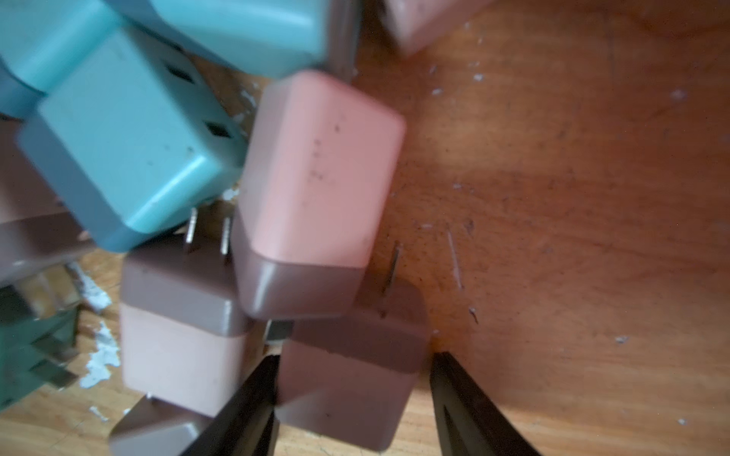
camera-to-pink plug @ (x=347, y=379) distance (metres): 0.074
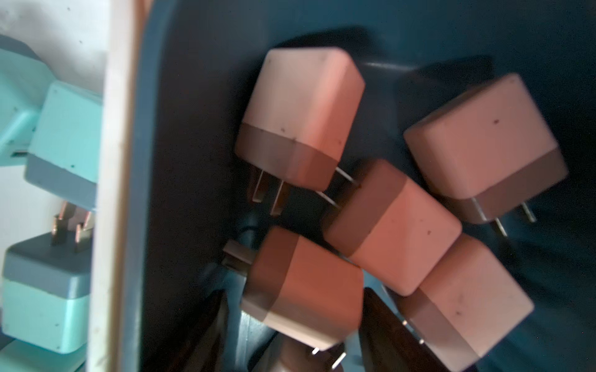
camera-to-blurred pink plug @ (x=304, y=286) distance (metres): 0.074
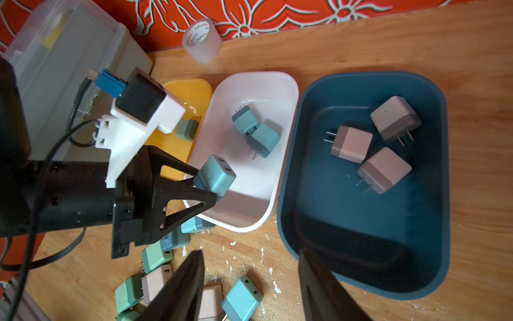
camera-to-dark blue tray @ (x=361, y=222) distance (metres): 0.249
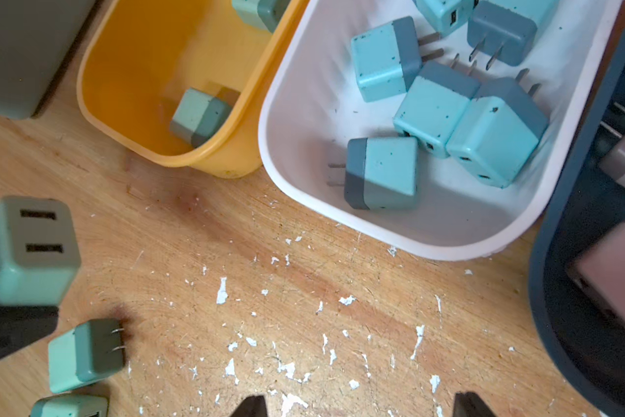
camera-to-dark blue tray @ (x=612, y=344) distance (metres): 0.179
